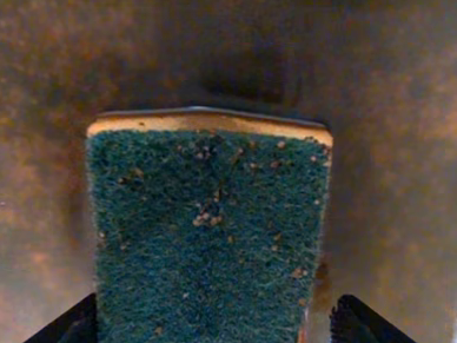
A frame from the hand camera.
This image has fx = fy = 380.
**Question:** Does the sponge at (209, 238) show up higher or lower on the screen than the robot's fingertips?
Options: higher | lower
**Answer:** higher

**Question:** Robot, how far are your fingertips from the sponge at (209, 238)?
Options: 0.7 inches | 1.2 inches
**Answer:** 1.2 inches

